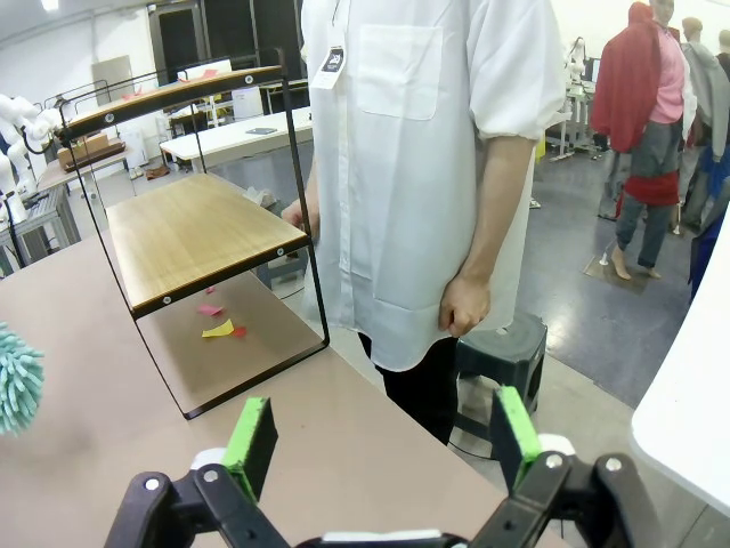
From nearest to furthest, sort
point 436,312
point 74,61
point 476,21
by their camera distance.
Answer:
point 476,21 → point 436,312 → point 74,61

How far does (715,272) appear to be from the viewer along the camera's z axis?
58.4cm

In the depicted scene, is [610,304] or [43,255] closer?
[610,304]

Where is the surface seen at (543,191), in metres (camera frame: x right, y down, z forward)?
(1.440, -0.744, 3.059)

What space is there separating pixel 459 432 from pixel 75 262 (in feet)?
4.045

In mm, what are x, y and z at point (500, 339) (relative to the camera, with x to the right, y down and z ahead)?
(387, 162, 1133)

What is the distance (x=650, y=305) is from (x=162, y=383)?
6.911ft

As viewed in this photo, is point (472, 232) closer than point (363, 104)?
No

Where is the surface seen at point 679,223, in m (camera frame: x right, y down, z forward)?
(2.337, -0.447, 2.405)

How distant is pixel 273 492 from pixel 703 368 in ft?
1.811

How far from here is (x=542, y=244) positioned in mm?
2337

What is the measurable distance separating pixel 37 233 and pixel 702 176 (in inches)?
173.76

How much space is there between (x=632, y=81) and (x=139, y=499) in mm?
2142

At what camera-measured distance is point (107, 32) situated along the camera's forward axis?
4.262 meters

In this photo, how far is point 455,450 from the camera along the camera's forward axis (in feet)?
3.993

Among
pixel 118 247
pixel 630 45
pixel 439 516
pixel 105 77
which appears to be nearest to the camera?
pixel 439 516

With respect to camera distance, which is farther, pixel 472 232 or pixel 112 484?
pixel 472 232

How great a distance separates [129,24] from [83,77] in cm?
108.8

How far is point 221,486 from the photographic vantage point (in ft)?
0.290

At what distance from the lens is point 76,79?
4.161 meters

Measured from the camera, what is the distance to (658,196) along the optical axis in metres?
1.684

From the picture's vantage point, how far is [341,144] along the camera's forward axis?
578 mm

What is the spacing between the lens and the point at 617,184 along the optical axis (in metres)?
2.396
